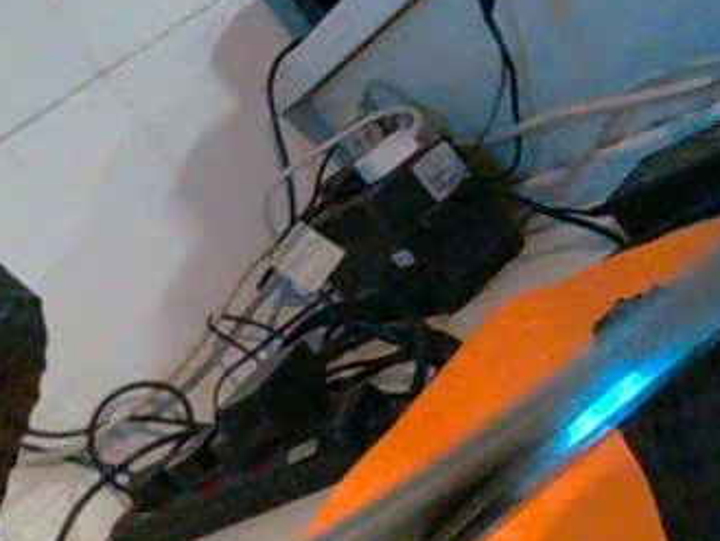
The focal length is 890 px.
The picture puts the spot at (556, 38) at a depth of 56.6 cm.
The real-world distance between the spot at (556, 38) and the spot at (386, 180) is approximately 15.7 cm.
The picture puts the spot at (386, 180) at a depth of 64.9 cm.
